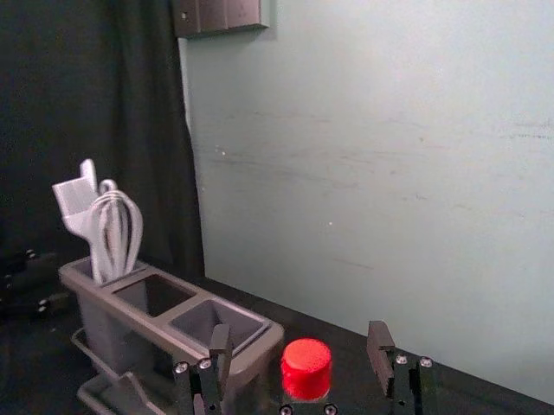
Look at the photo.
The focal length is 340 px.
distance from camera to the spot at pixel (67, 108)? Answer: The spot at pixel (67, 108) sits about 77.1 centimeters away.
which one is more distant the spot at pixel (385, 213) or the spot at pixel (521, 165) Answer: the spot at pixel (385, 213)
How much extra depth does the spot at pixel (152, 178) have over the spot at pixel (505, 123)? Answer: Approximately 37.6 centimeters.
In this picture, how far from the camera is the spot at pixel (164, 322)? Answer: That's 25.0 centimeters.
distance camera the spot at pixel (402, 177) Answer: 68.4 centimeters.
